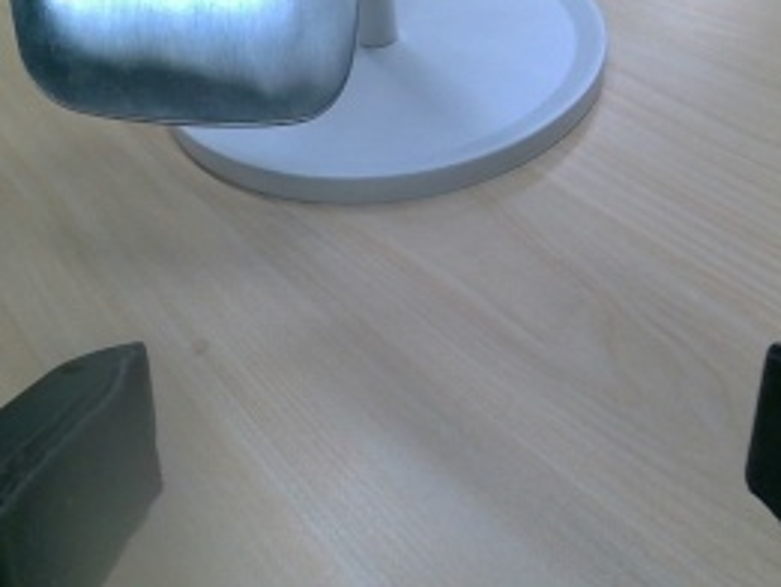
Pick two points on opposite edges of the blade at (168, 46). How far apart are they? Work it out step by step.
Actual size: about 9.4 cm
Opposite edges: (19, 46), (354, 46)
Size in the image = 354 - 19 = 335 px
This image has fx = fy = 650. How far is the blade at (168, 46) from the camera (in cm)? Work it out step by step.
Depth = focal length * actual size / size in the image = 650 * 9.4 / 335 = 18.2 cm
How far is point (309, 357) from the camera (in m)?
0.208
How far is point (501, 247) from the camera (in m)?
0.231
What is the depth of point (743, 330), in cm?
19.9
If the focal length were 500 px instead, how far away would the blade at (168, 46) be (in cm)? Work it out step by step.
Depth = focal length * actual size / size in the image = 500 * 9.4 / 335 = 14.0 cm
